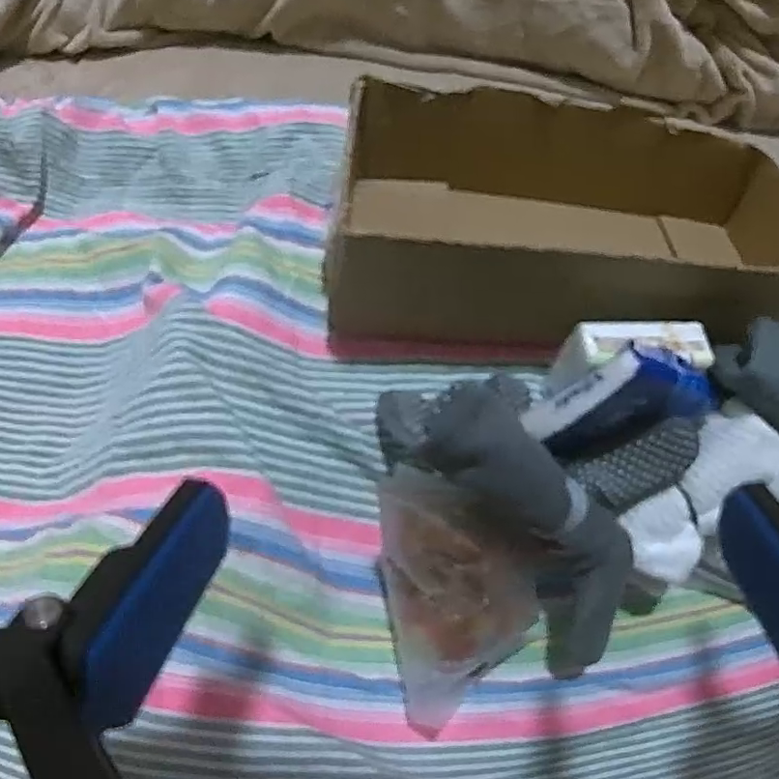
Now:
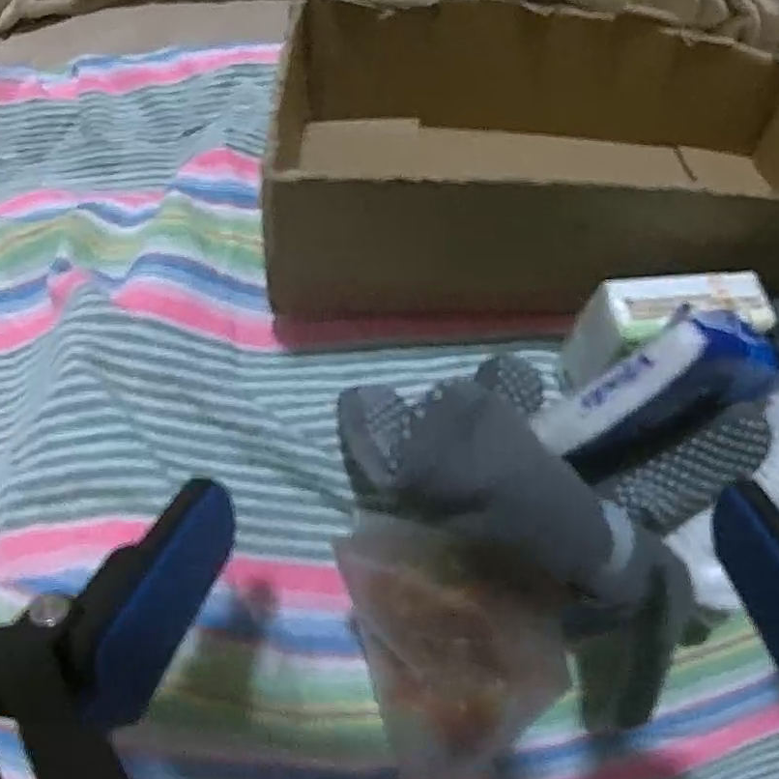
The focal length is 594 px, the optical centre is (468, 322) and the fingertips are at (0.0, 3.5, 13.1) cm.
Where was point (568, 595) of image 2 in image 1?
[540, 550]
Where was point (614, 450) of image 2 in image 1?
[577, 441]
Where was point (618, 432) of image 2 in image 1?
[578, 427]
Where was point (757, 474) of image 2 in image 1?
[688, 472]
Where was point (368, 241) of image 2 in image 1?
[411, 283]
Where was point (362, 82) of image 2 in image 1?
[403, 150]
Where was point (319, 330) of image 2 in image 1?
[365, 346]
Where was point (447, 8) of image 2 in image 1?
[477, 96]
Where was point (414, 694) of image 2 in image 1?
[420, 611]
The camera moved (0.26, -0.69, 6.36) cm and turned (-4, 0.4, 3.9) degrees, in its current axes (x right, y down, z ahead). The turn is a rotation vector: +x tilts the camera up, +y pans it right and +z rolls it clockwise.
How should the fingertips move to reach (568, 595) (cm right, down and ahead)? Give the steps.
In image 1: (540, 550)
Lens distortion: too large to triangulate
Estimated depth ≈ 13.9 cm
Right of the camera ≈ 2.6 cm
Down from the camera ≈ 7.0 cm
Offset = (right, down, depth) - fingertips = (2.6, 7.0, 13.9) - (0.0, 3.5, 13.1) = (2.6, 3.5, 0.8) cm
If I closed now, would that point be between the fingertips? no
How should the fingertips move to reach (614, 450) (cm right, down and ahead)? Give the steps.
In image 1: (577, 441)
Lens distortion: small
Corrected for the turn = (577, 441) rotated by (4, -0.4, -3.9) degrees = (578, 391)
Disparity in y = 391 - 450 = -59 px
Pixels from centre = 391 - 322 = 69 px
Depth = (focal length · move down - pixels from centre · move ahead) / disparity = (594 · (-0.69) - 69 · 6.36) / (-59) = (-409.86 - 438.84) / (-59) = -848.7 / (-59) = 14.4 cm
Right of the camera ≈ 3.7 cm
Down from the camera ≈ 3.2 cm
Offset = (right, down, depth) - fingertips = (3.7, 3.2, 14.4) - (0.0, 3.5, 13.1) = (3.7, -0.3, 1.3) cm
If I closed now, would that point be between the fingertips? maybe
